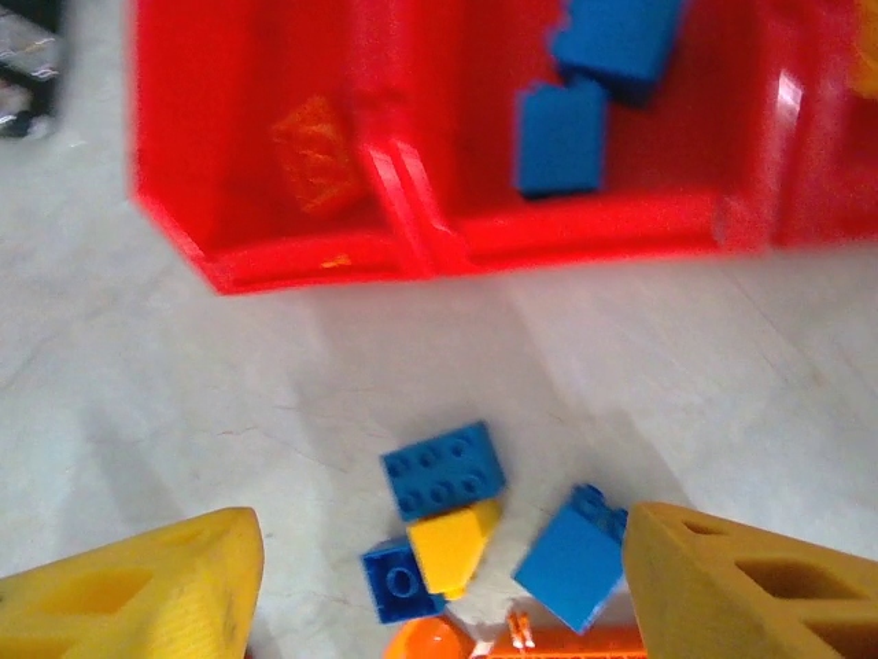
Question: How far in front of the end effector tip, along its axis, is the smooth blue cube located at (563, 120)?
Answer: 14.9 cm.

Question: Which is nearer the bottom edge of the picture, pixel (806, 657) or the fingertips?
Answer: Pixel (806, 657).

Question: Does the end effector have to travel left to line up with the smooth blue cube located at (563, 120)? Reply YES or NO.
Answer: NO.

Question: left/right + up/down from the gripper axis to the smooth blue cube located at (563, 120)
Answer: Right by 4.7 cm and up by 5.4 cm.

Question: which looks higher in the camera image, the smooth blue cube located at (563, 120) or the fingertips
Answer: The smooth blue cube located at (563, 120).

